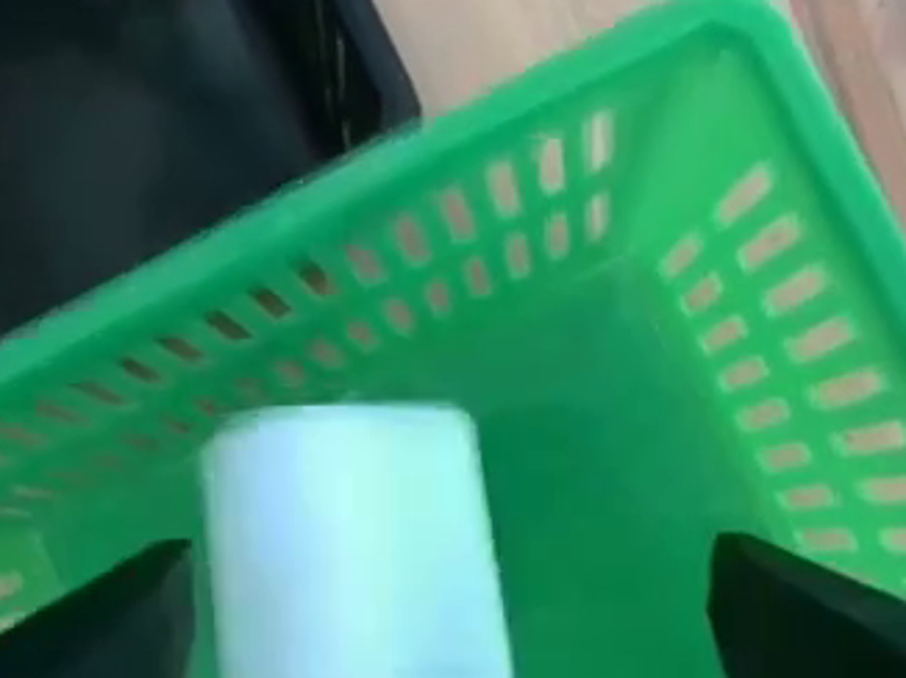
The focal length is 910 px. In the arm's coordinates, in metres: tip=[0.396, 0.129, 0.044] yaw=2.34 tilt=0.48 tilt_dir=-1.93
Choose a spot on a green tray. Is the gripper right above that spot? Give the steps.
Green tray: pixel (810, 382)
Where the gripper would land: (498, 570)
Error right in the image ~ 0.043 m
Error up in the image ~ 0.026 m
Image right, in the arm's axes = (cos(yaw), sin(yaw)) = (cos(2.34), sin(2.34)) = (-0.696, 0.718)
Image up, in the arm's axes = (-sin(yaw), cos(yaw)) = (-0.718, -0.696)
Move = error right * image right + error up * image up = 0.043 * (-0.696, 0.718) + 0.026 * (-0.718, -0.696) = (-0.049, 0.013) m
Goal = tip + move = (0.396, 0.129) + (-0.049, 0.013) = (0.347, 0.142) m
Distance to move = sqrt((-0.049)**2 + 0.013**2) = 0.051 m
Lined up (within 0.02 m)? 0.051 >= 0.02, so no
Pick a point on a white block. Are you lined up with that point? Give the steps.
White block: pixel (348, 579)
Where the gripper would land: (498, 570)
Error right in the image ~ -0.020 m
Error up in the image ~ -0.001 m
Image right, in the arm's axes = (cos(yaw), sin(yaw)) = (cos(2.34), sin(2.34)) = (-0.696, 0.718)
Image up, in the arm's axes = (-sin(yaw), cos(yaw)) = (-0.718, -0.696)
Move = error right * image right + error up * image up = -0.020 * (-0.696, 0.718) + (-0.001) * (-0.718, -0.696) = (0.015, -0.014) m
Goal = tip + move = (0.396, 0.129) + (0.015, -0.014) = (0.411, 0.115) m
Distance to move = sqrt(0.015**2 + (-0.014)**2) = 0.021 m
Lined up (within 0.02 m)? 0.021 >= 0.02, so no
